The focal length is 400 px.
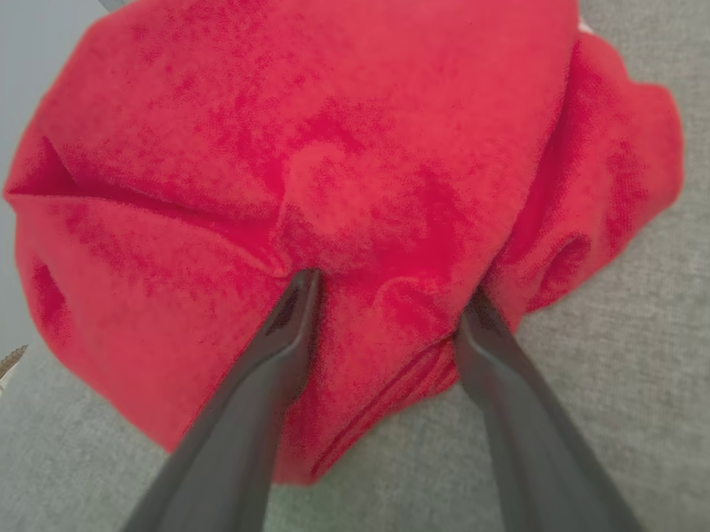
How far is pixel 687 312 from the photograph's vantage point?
0.234 feet

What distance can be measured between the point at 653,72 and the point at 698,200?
0.127ft

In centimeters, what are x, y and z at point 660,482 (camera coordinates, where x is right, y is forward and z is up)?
(5.1, 6.3, -3.6)

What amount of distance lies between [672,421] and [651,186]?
0.048 meters

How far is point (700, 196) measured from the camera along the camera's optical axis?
0.078 meters

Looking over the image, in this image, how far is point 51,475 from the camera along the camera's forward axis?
0.384 ft

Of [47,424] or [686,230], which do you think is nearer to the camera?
[686,230]

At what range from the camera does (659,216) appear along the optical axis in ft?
0.264

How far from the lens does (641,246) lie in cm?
8.0

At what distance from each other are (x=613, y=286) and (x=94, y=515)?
13.8cm

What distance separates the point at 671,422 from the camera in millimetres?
66

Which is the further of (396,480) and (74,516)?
(74,516)

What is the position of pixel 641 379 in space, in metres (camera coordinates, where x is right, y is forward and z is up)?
(0.052, 0.070, -0.021)

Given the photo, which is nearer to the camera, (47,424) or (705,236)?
(705,236)

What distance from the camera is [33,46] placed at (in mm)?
458

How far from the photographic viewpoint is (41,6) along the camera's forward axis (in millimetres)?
456
